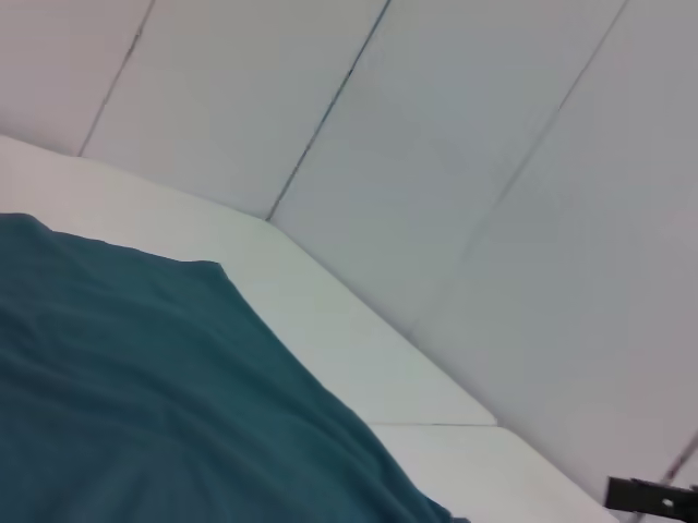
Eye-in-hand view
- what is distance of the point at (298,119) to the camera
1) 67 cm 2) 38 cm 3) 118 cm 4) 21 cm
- 3)
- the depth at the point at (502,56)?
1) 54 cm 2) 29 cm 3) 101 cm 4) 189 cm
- 3)
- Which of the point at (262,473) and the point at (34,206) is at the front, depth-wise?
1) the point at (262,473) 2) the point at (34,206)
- 1)
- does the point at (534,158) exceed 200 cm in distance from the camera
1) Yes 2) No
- 2)
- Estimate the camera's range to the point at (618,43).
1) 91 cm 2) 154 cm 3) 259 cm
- 1)
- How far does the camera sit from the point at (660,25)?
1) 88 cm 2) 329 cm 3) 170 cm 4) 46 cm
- 1)
